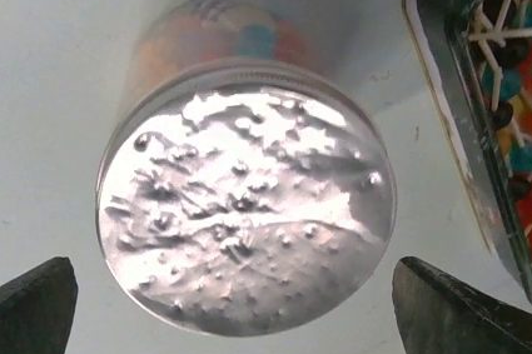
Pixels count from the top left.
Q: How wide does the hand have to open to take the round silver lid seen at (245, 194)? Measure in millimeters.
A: 81 mm
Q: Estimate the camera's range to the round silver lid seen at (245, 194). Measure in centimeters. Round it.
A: 15 cm
